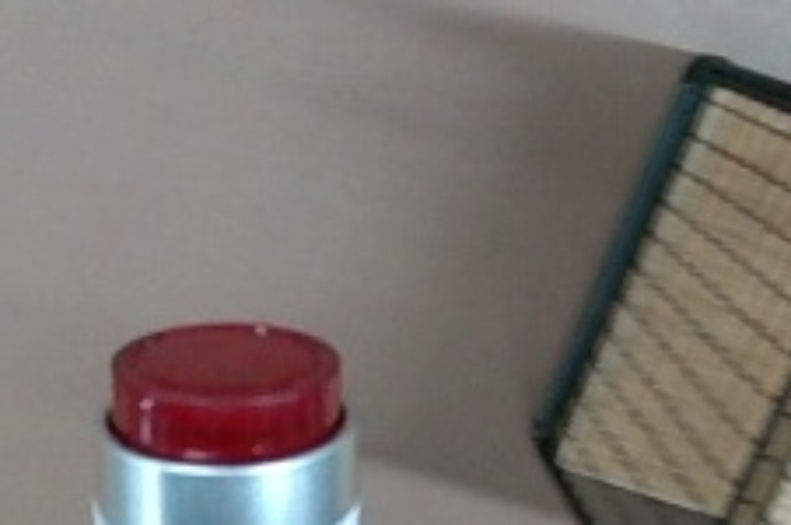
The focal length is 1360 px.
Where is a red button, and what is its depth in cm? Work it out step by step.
Position in the image: (201, 390)
Opposite edges: (113, 393), (341, 393)
Span in the image = 341 - 113 = 228 px
Physical span: about 2.3 cm
Distance = focal length * physical span / span in the image = 1360 * 2.3 / 228 = 13.7 cm
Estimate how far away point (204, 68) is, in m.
0.475
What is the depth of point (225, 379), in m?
0.135
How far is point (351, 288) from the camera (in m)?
0.499
